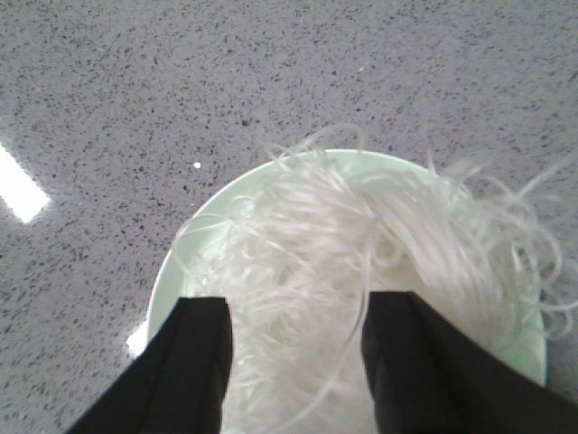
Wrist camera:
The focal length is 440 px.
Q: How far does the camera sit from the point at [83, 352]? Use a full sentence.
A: The point at [83, 352] appears at a camera distance of 239 millimeters.
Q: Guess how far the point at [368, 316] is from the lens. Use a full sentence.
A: Relative to the camera, the point at [368, 316] sits at a depth of 102 millimeters.
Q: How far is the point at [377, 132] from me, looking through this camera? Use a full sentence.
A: The point at [377, 132] has a depth from the camera of 268 millimeters.
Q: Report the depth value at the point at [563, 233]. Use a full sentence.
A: Seen from the camera, the point at [563, 233] lies at a depth of 234 millimeters.
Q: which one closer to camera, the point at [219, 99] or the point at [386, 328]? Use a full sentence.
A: Comparing the point at [219, 99] with the point at [386, 328], the nearer to the camera is the point at [386, 328].
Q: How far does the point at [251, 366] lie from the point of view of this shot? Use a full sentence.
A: The scene depth at the point at [251, 366] is 196 millimeters.
